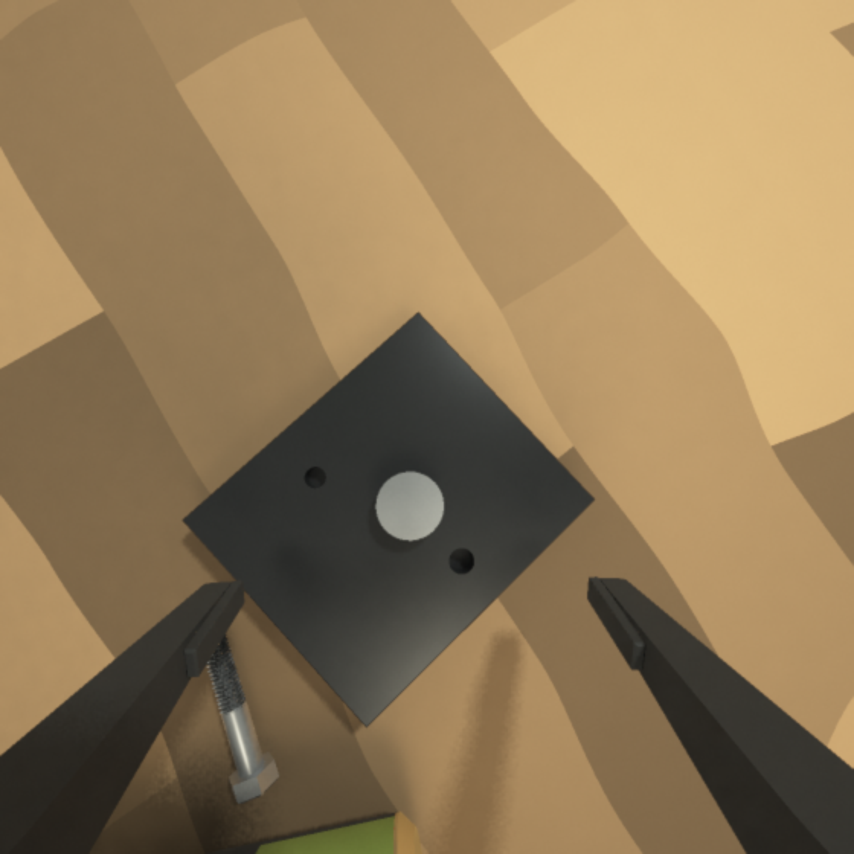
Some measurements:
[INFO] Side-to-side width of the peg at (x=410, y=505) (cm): 2.0
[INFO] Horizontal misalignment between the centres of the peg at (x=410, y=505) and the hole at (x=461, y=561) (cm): 2.4
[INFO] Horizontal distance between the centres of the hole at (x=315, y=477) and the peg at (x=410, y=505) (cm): 3.0
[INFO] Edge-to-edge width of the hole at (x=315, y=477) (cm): 0.7
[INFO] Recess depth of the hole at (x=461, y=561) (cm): 0.9
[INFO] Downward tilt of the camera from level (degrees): 83
